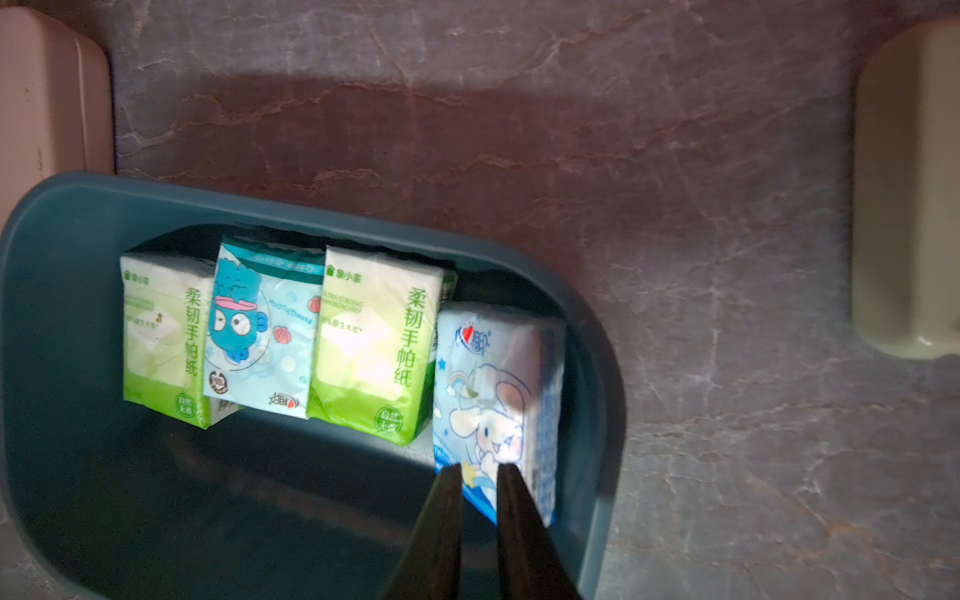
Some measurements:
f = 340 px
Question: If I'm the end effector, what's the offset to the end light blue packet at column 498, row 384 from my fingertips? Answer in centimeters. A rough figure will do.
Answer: right by 1 cm, up by 0 cm, forward by 3 cm

